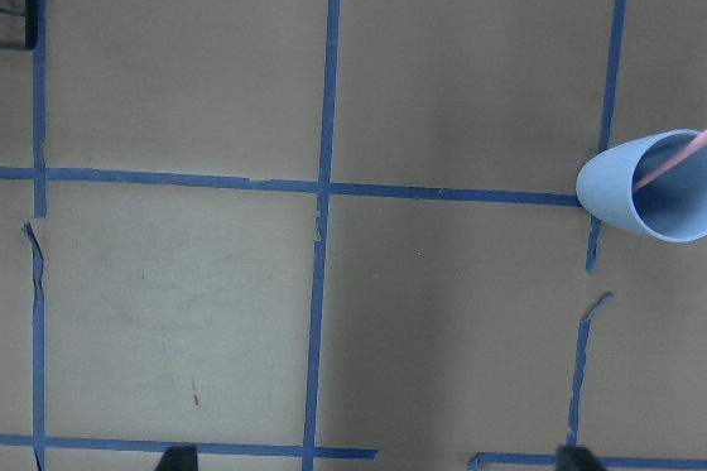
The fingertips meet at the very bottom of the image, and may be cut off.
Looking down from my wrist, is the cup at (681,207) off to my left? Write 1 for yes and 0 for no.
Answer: 0
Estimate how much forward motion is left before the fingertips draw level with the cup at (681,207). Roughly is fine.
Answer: 31 cm or so.
